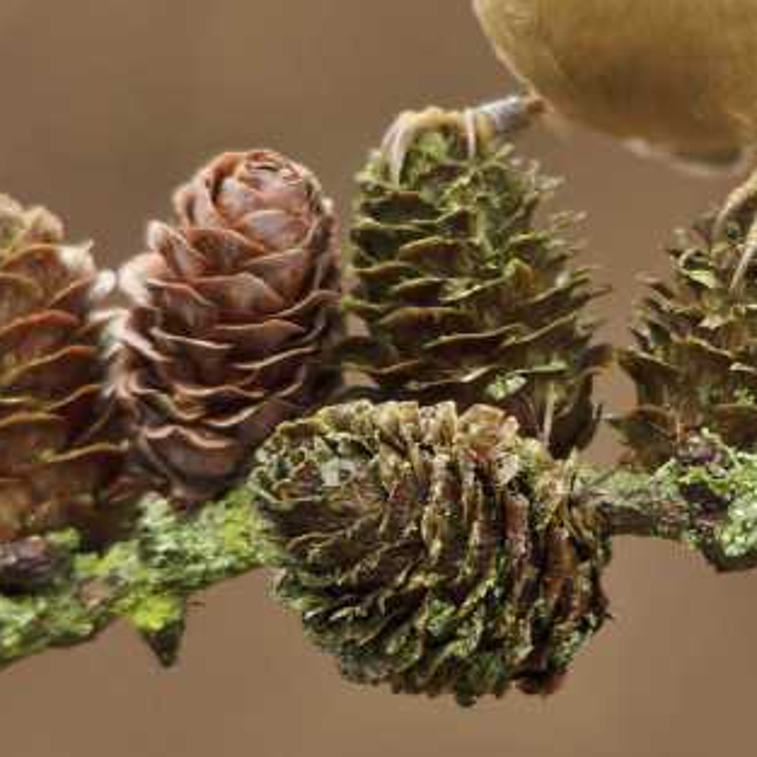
Estimate depth: the green pine cone @ (434, 547). Measure in millimeters. 293 millimeters
For a two-finger grasp, how wide is the green pine cone @ (434, 547)? Measure in millimeters. 27 millimeters
